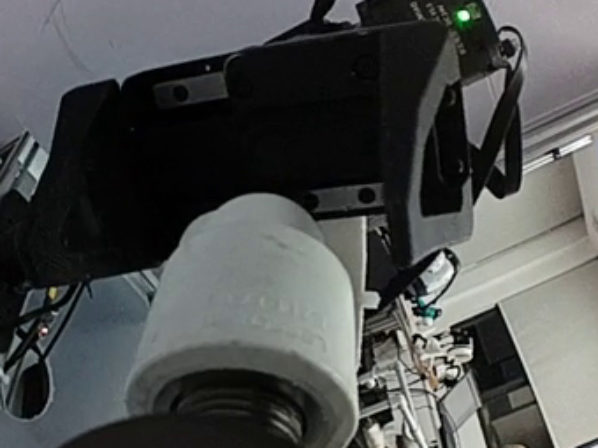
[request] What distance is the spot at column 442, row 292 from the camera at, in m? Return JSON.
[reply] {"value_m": 2.078}
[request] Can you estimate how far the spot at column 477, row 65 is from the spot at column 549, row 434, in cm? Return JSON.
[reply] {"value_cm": 519.3}
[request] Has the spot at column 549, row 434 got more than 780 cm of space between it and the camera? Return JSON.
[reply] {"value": false}
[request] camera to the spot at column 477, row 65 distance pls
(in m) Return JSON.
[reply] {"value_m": 0.239}
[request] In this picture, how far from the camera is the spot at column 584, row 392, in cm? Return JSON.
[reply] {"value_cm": 459.3}
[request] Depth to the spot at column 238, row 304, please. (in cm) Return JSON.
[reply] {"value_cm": 8.6}
